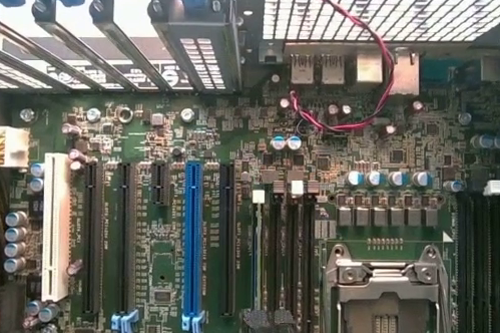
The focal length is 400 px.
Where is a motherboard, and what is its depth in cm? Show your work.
Position in the image: (209, 210)
Edges: (22, 241), (459, 221)
Size in the image = √((459 − 22)² + (241 − 221)²) = 437 px
True size ≈ 26.9 cm
Distance from the camera = focal length × true size / size in the image = 400 × 26.9 / 437 = 24.6 cm
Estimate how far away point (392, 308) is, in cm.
23.6
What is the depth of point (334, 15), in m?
0.18
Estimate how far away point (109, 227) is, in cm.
24.2
